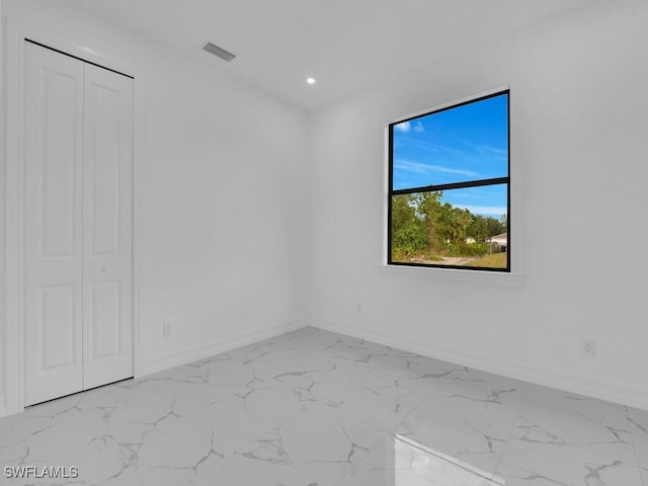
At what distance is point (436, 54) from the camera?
302cm

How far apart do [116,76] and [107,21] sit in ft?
1.29

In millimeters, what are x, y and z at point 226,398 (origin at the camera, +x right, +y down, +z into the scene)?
(-682, 1085, 2359)

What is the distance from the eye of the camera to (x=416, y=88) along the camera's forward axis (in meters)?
3.32

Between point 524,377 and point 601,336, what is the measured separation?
2.02ft

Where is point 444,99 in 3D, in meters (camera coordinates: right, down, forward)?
(1.12, -1.33, 3.13)

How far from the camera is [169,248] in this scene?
9.59ft

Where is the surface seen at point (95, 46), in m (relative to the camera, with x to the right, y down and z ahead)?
(-1.68, -1.45, 2.49)

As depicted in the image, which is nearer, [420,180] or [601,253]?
[601,253]

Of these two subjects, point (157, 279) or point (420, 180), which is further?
point (420, 180)

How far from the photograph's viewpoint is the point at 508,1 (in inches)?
93.6

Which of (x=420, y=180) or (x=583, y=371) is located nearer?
(x=583, y=371)

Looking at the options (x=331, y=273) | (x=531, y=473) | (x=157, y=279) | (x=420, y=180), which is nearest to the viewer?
(x=531, y=473)

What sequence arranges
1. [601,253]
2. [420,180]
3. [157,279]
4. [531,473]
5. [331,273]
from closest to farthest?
[531,473]
[601,253]
[157,279]
[420,180]
[331,273]

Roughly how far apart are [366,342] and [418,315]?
677mm

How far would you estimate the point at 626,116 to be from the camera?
7.43 feet

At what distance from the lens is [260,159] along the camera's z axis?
368 cm

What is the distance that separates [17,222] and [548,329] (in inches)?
148

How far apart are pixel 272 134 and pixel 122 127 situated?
5.20ft

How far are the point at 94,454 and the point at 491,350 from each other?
9.25ft

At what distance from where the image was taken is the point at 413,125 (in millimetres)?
3520

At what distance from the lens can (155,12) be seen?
2484 mm

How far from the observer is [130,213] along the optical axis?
2.67m
